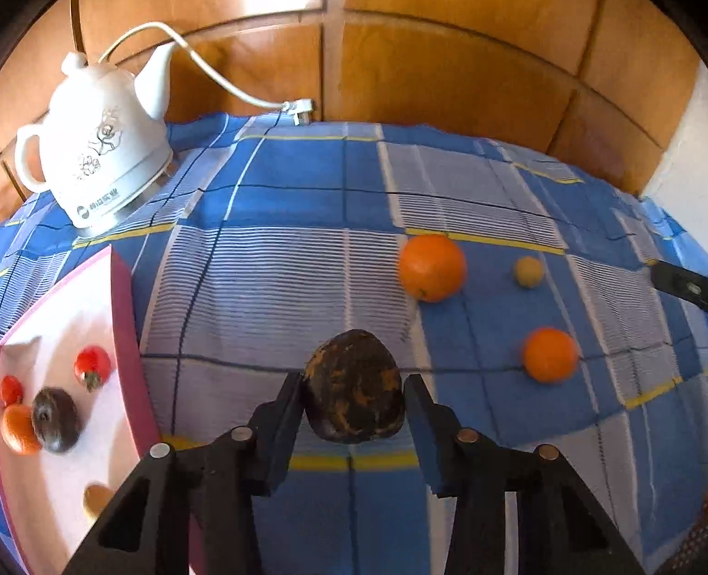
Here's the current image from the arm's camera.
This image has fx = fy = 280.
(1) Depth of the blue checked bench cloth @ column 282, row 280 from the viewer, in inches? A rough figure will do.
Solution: 7
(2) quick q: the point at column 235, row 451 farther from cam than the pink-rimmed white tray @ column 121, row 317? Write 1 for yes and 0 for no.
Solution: 0
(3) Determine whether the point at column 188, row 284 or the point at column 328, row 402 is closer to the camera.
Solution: point at column 328, row 402
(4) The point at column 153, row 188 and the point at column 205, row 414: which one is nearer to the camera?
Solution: point at column 205, row 414
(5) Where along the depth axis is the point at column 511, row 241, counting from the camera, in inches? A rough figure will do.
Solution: 9
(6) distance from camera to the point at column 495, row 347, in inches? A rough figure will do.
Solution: 6
